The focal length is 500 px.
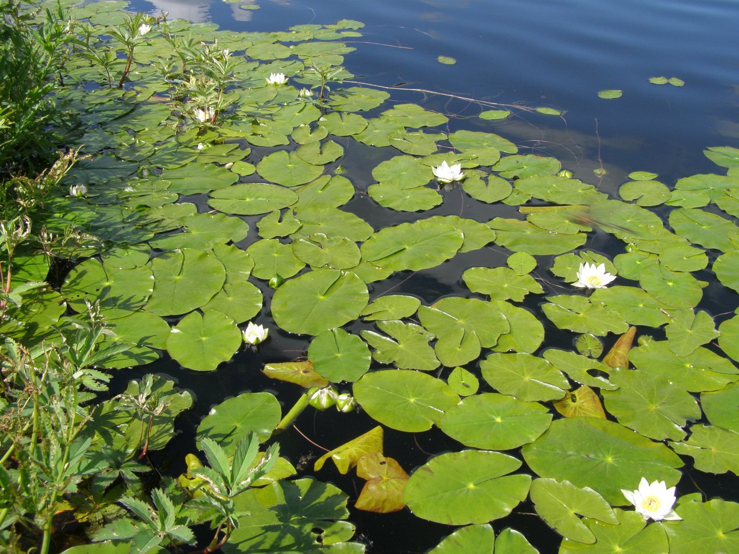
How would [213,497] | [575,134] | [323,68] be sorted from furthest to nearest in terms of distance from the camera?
[323,68], [575,134], [213,497]

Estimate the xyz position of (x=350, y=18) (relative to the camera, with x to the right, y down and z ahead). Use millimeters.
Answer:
(-258, -3476, 6746)

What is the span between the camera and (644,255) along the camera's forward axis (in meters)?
3.03

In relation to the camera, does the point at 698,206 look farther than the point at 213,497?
Yes

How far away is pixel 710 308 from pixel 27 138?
4298mm

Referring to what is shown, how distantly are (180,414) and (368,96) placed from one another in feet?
11.9

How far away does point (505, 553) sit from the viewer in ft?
5.48

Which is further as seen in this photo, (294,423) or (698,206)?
(698,206)

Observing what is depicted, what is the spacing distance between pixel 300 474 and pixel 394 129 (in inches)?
122

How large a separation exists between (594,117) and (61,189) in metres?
4.39

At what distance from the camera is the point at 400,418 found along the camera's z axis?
2.12m

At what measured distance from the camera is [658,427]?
2102mm

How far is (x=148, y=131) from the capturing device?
415cm

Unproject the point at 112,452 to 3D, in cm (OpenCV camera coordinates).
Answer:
(-91, 62, 178)

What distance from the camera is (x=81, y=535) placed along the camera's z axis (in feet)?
5.64

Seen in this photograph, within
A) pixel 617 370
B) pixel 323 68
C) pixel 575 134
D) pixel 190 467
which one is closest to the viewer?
pixel 190 467

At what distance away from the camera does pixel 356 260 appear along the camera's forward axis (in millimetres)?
2887

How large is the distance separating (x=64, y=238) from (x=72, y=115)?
1894 millimetres

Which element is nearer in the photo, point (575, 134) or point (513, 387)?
point (513, 387)

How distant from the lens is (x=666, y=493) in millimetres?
1756

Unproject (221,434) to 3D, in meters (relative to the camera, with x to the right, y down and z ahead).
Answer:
(-0.60, 0.64, 2.03)

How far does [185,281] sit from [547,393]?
6.33ft

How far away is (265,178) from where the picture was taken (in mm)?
3607
